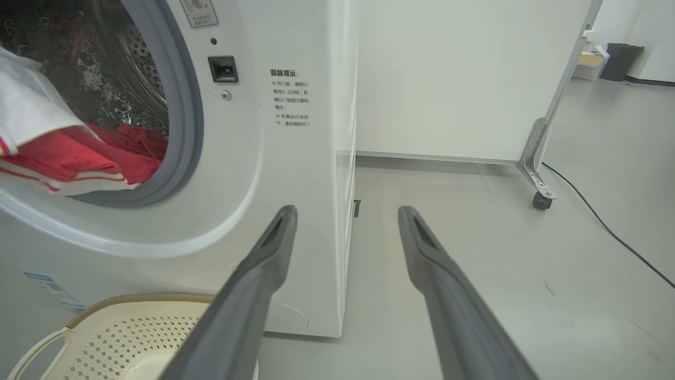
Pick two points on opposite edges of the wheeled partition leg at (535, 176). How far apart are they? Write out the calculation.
Physical size ≈ 23.4 cm
Edge pixels: (531, 132), (539, 208)
Apparent size = sqrt((539 - 531)^2 + (208 - 132)^2) = 76 px
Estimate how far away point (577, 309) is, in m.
0.496
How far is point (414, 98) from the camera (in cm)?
75.6
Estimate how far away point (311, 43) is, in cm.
17.5
